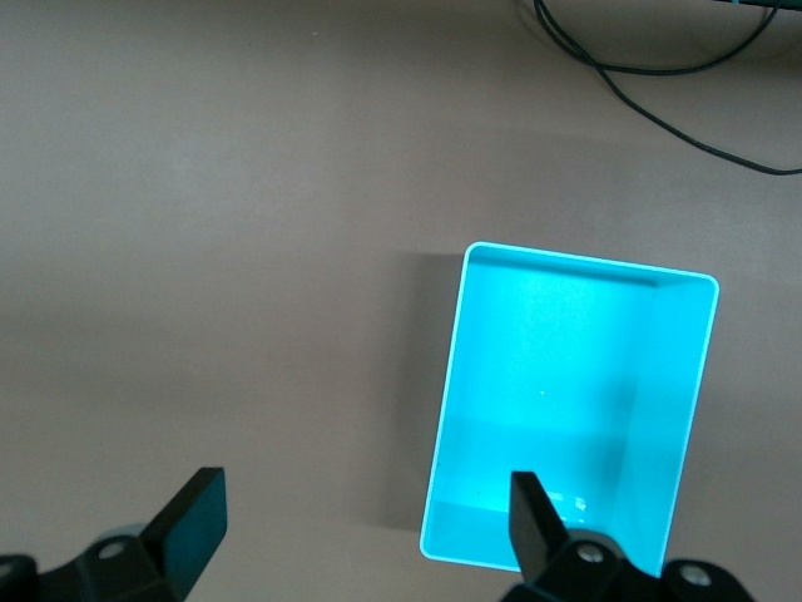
finger-to-bin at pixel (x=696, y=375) gap: 16.2 inches
